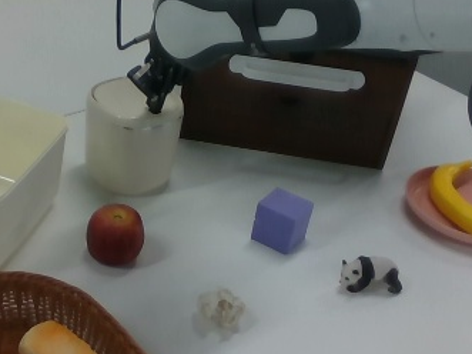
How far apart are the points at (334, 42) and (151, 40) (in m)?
0.362
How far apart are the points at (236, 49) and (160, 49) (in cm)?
24.6
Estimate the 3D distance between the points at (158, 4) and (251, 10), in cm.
12.7
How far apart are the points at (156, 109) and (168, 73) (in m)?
0.090
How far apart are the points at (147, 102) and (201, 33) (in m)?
0.338
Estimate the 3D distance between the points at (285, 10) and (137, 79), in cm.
35.5
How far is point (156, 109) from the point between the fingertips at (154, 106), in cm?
1.5
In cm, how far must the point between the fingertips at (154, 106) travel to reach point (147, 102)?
2.0
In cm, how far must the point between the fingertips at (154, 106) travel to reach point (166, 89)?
4.4
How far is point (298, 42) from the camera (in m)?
0.829
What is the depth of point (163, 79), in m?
1.175
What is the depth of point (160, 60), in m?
1.139
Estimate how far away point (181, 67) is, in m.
1.173
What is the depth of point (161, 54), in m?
1.124
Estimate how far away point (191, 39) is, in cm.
91.4
